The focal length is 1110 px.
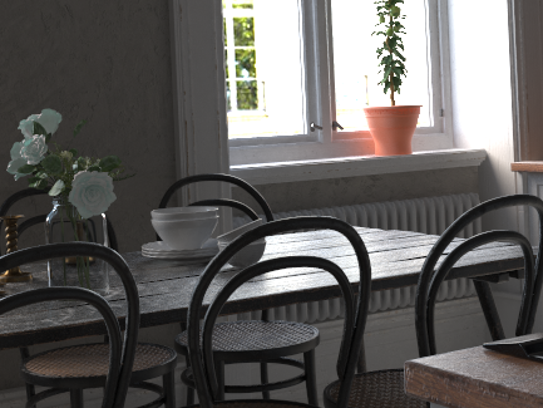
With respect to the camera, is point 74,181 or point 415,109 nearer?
point 74,181

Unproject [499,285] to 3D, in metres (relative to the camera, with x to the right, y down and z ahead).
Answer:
(0.95, 0.34, 4.72)

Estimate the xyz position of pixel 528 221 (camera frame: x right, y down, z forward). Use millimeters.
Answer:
(1037, 68, 4527)

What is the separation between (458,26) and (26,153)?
2.85 m

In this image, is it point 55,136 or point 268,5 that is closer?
point 55,136

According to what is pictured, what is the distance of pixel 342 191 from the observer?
173 inches

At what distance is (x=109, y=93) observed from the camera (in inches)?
142

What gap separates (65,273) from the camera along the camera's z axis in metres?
2.37

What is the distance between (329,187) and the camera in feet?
14.3

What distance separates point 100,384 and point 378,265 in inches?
31.3

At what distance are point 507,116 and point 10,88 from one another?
212cm

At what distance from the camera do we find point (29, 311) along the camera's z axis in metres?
2.30

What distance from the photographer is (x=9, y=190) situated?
344 centimetres

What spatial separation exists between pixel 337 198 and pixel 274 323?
37.4 inches

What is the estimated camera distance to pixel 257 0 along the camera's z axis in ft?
27.8

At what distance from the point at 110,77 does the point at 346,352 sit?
1.64 meters

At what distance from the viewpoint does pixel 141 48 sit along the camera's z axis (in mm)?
3651

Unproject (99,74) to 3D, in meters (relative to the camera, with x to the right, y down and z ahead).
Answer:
(-0.56, -0.42, 3.58)

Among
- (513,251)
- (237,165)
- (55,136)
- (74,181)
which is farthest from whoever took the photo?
(237,165)

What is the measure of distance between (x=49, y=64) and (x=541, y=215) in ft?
5.63

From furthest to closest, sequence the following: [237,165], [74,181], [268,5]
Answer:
1. [268,5]
2. [237,165]
3. [74,181]

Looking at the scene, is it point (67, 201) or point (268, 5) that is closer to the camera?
point (67, 201)

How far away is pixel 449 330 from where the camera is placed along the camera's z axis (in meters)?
4.68
